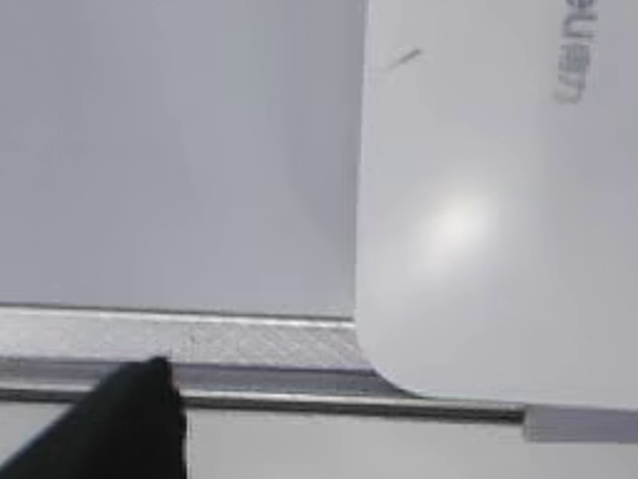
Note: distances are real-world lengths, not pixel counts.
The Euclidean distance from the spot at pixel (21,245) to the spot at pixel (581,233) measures 4.3 inches.
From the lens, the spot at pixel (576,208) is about 7.1 inches away.
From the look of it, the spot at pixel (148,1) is 8.7 inches from the camera.
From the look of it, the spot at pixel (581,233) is 7.1 inches from the camera.
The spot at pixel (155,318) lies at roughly 9.3 inches from the camera.
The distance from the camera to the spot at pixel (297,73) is 8.7 inches.
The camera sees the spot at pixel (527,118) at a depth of 6.9 inches.
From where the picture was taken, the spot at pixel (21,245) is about 9.4 inches away.
